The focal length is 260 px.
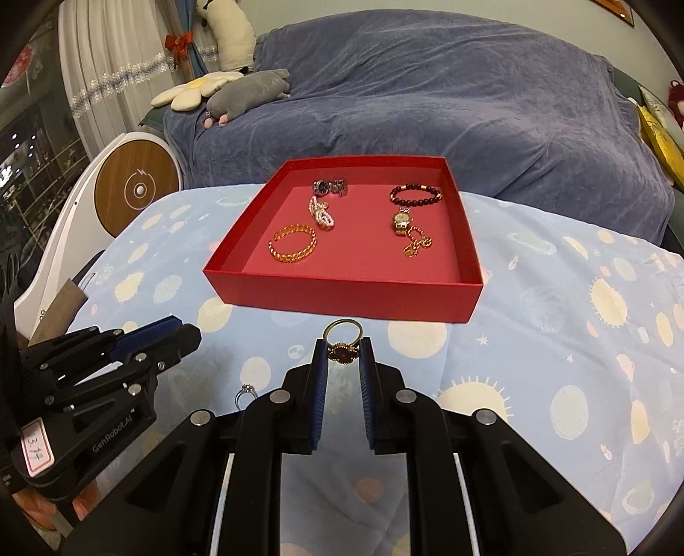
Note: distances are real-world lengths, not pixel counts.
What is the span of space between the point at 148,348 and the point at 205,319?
140 mm

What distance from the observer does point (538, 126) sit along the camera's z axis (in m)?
0.585

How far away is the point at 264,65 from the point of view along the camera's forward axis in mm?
1110

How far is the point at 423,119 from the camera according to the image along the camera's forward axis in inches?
26.01

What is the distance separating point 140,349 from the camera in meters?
0.107

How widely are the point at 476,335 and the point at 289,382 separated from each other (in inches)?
6.80

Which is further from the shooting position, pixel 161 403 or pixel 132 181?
pixel 132 181

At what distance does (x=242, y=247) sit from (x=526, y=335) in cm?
30.5

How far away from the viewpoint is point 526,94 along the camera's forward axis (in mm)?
683

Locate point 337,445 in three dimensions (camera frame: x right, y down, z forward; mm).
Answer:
(-3, 116, 157)

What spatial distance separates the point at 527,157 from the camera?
22.62 inches

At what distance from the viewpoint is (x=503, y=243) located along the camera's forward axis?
0.854ft

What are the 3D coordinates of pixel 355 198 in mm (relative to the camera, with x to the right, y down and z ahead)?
(19, -111, 359)

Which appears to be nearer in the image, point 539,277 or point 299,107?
point 539,277

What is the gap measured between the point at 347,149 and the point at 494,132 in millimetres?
468

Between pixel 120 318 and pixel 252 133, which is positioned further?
pixel 252 133

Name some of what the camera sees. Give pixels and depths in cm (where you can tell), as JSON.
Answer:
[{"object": "silver ring", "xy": [246, 395]}, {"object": "dark red stone", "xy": [343, 344]}, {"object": "red tray", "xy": [342, 299], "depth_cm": 21.1}]

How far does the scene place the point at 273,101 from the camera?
1.026 m
